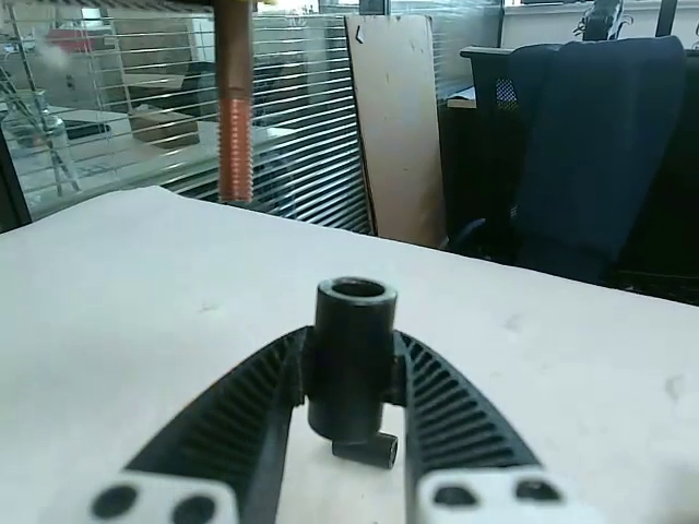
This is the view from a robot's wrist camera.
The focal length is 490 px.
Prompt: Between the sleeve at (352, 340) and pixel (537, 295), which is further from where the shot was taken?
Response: pixel (537, 295)

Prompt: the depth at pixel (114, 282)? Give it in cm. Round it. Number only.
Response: 49

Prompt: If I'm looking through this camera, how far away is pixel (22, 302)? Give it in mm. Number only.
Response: 459

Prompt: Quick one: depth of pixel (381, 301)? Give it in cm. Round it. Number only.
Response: 12

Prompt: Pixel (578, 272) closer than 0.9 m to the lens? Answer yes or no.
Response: yes

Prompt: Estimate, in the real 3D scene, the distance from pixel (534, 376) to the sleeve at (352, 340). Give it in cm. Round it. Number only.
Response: 26

